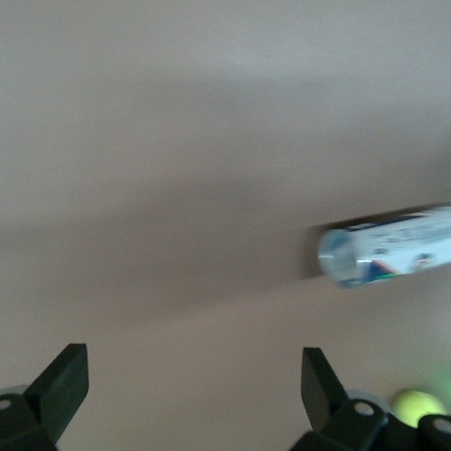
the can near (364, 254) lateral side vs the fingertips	Right.
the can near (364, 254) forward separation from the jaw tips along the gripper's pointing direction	10.4 inches.
